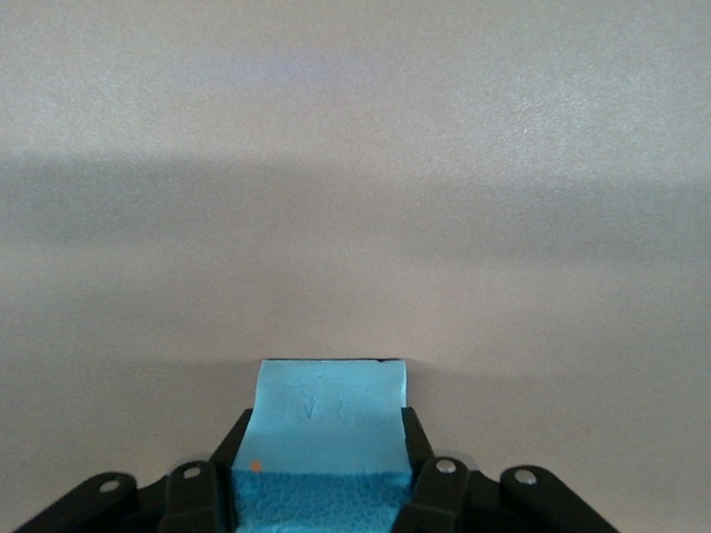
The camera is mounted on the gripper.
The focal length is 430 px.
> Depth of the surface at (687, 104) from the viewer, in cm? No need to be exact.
approximately 15 centimetres
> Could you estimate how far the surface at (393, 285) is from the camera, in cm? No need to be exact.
approximately 17 centimetres
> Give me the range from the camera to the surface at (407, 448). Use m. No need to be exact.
approximately 0.13 metres
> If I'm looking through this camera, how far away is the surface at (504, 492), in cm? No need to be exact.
approximately 10 centimetres
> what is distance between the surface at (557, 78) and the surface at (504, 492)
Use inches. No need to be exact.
approximately 5 inches
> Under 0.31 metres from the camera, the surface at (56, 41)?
yes
